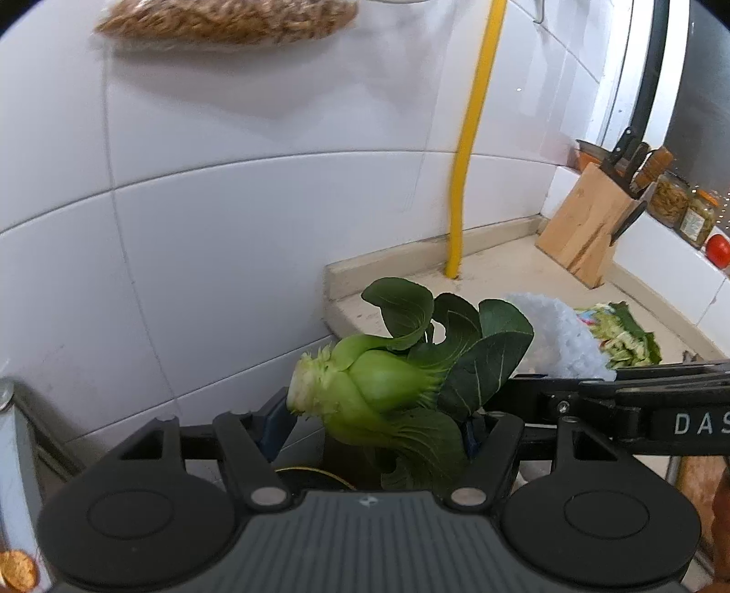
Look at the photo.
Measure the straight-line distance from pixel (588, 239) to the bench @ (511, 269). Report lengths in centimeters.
18.0

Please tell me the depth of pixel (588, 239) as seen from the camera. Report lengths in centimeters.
53.4

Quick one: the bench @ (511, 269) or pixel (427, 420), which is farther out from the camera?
bench @ (511, 269)

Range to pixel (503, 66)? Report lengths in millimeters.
352

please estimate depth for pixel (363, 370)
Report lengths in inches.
4.6

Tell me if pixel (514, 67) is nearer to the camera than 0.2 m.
No

